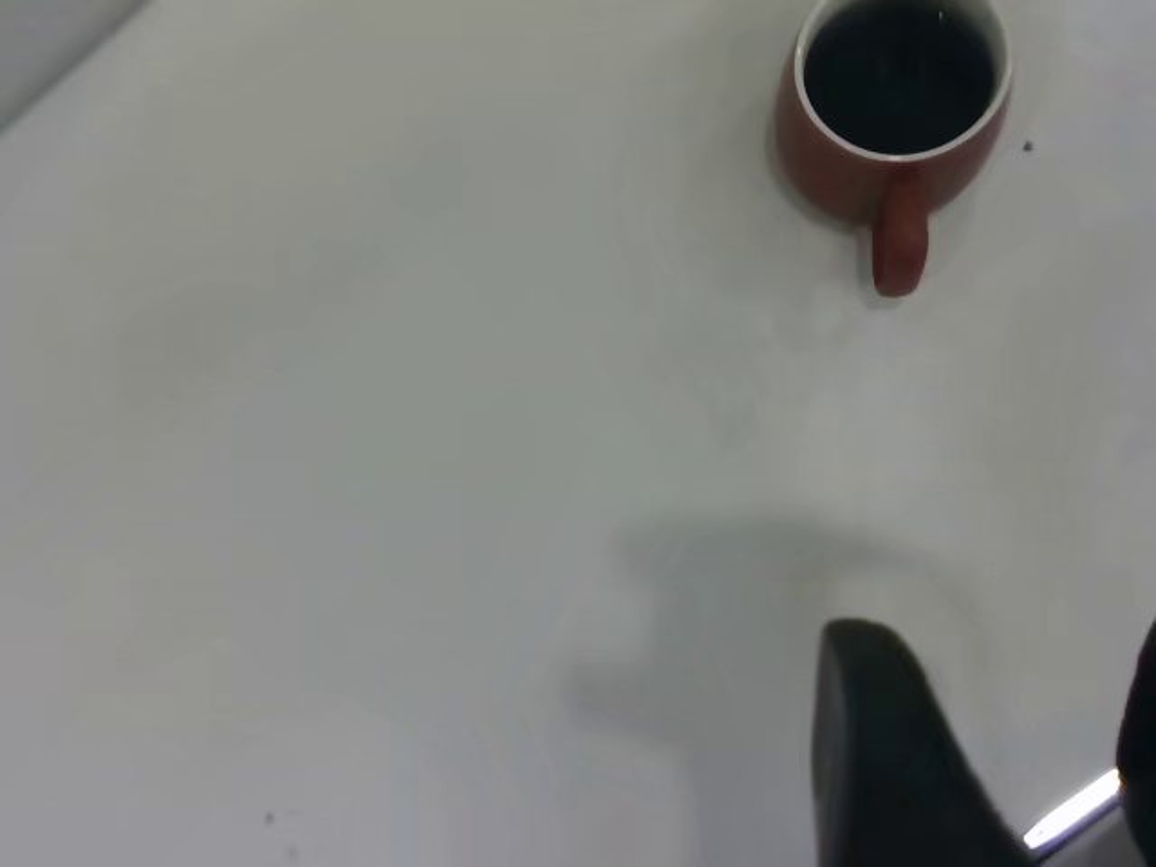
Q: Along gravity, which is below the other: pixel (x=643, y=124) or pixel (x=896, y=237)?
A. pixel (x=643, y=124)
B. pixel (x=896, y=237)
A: A.
